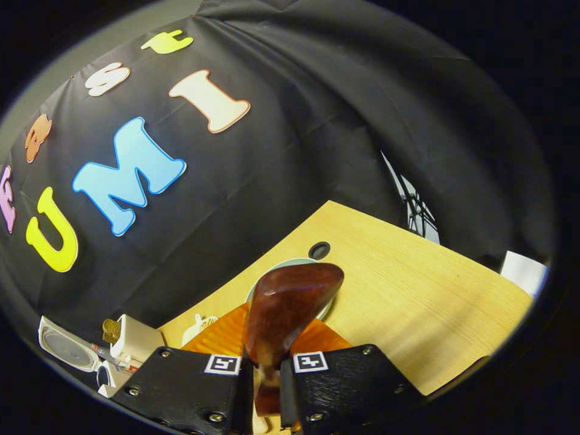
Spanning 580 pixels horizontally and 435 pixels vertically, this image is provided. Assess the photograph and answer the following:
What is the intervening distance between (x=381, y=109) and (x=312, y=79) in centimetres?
26.6

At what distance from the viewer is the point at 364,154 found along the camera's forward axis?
613 mm

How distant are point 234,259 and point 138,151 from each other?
0.537 meters

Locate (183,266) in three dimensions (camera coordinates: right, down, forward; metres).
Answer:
(-0.360, 0.193, 0.580)

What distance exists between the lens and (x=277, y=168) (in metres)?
0.612

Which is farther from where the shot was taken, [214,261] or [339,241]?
[214,261]

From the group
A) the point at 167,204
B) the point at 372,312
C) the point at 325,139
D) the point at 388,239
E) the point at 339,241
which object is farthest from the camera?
the point at 325,139

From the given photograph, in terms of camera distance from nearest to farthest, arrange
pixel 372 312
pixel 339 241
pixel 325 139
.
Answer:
pixel 372 312 < pixel 339 241 < pixel 325 139

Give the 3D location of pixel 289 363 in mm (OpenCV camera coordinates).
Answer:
(3, 75, 65)

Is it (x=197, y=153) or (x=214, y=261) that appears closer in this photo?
(x=197, y=153)

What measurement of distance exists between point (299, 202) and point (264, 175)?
155 millimetres

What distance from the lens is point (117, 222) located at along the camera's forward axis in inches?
17.98

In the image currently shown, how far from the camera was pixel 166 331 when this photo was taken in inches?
17.76

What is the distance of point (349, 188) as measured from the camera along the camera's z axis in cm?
67.2

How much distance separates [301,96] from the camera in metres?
0.551

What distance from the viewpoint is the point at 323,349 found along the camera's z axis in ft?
0.256

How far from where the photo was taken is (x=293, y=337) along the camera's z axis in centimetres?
6.4

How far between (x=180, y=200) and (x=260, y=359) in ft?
1.938

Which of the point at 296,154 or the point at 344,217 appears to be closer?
the point at 344,217

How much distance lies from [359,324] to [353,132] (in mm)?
619

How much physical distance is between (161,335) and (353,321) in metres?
0.608

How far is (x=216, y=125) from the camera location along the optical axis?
1.726ft

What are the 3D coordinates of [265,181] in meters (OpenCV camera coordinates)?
(-0.077, -0.131, 0.613)
